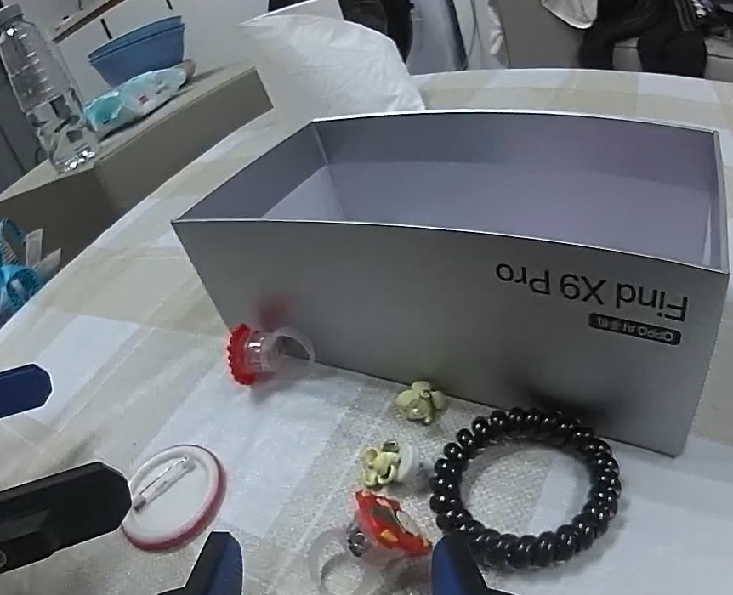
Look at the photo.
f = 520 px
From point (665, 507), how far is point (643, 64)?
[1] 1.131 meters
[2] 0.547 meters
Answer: 1
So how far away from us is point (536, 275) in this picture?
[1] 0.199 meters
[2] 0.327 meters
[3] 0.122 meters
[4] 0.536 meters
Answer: 3
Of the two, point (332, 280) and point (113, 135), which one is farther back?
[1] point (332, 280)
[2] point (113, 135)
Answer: 2
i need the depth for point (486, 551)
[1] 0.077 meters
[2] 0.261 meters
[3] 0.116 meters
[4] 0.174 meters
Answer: 3
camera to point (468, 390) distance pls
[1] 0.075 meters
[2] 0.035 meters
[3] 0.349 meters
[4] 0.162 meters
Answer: 4
